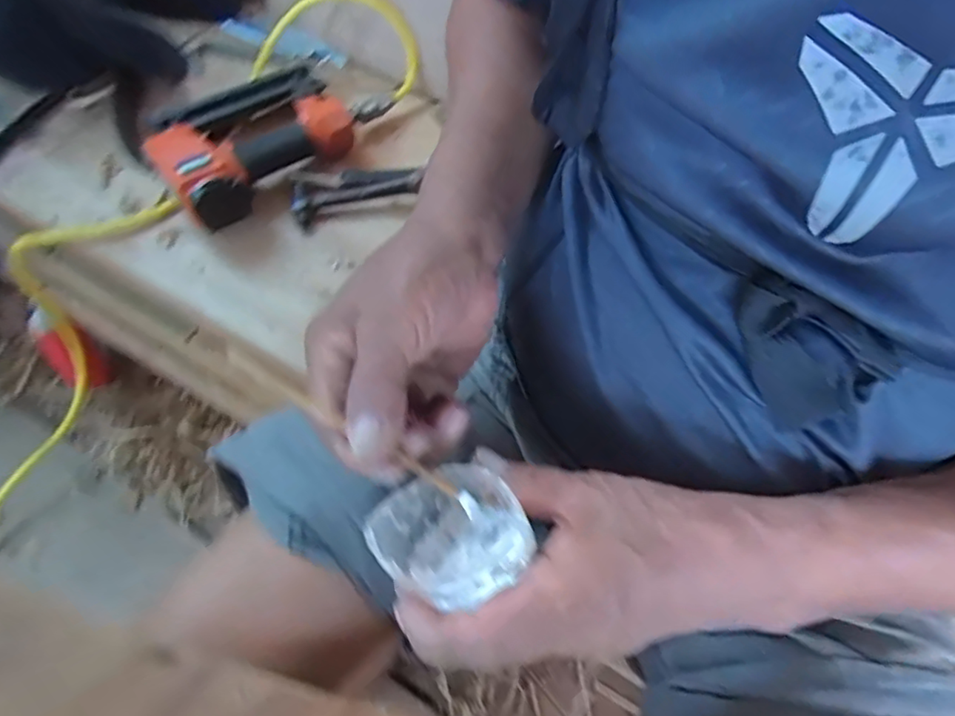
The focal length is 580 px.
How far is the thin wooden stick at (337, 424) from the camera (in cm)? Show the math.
Edges: (227, 348), (476, 510)
Real span ≈ 12.2 cm
Apparent span = √((476 − 227)² + (510 − 348)²) = 297 px
Depth = focal length × real span ÷ apparent span = 580 × 12.2 ÷ 297 = 23.8 cm
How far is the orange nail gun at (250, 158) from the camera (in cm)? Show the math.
Edges: (178, 200), (340, 100)
Real span ≈ 19.6 cm
Apparent span = √((340 − 178)² + (200 − 100)²) = 190 px
Depth = focal length × real span ÷ apparent span = 580 × 19.6 ÷ 190 = 59.8 cm
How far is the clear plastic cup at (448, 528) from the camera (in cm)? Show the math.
Edges: (389, 576), (515, 496)
Real span ≈ 6.4 cm
Apparent span = √((515 − 389)² + (576 − 496)²) = 149 px
Depth = focal length × real span ÷ apparent span = 580 × 6.4 ÷ 149 = 24.9 cm
